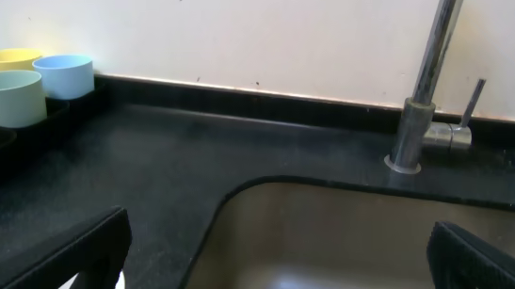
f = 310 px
how far from the green cup seen at column 11, row 94 are the gripper tips right now
1. 19.9 cm 2. 42.2 cm
2.
Ignoring left-right and up-down, how far ahead of the fingers along the gripper's pointing direction is the faucet?
1. 15.8 cm 2. 26.3 cm
2.
Is the faucet left or right of the robot hand?
1. right 2. left
1.
